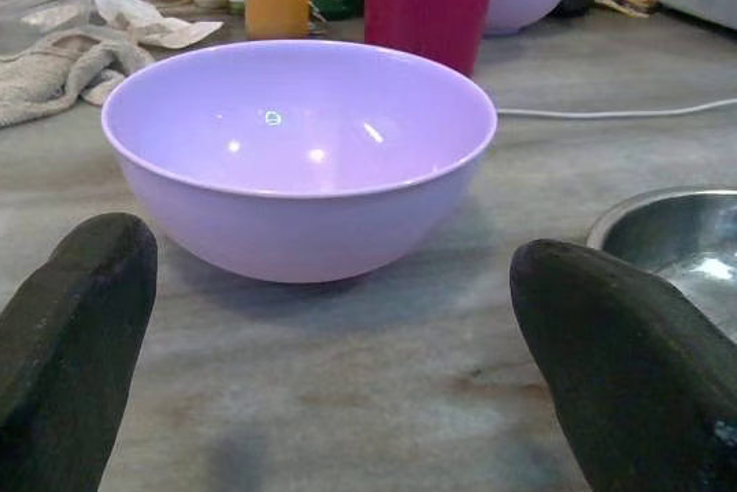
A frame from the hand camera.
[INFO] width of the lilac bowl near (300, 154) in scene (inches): 4
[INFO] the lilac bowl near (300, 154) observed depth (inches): 10
